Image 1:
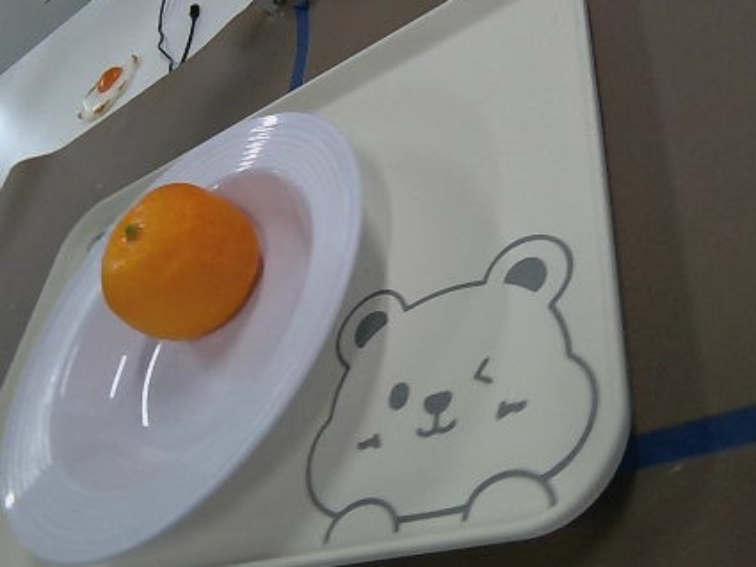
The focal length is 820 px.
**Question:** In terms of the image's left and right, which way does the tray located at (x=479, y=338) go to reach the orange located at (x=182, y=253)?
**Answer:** left

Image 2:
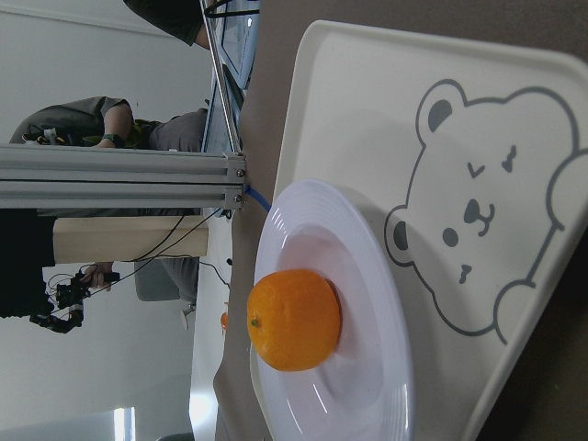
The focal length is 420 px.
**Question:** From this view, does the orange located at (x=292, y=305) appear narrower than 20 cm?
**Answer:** yes

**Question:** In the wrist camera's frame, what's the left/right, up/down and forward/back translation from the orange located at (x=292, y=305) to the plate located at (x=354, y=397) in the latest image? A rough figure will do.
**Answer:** right by 4 cm; down by 7 cm; forward by 1 cm

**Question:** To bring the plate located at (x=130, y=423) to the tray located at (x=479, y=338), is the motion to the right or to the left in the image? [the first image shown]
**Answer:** right

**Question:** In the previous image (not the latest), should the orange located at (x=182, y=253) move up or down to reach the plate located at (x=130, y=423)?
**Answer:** down

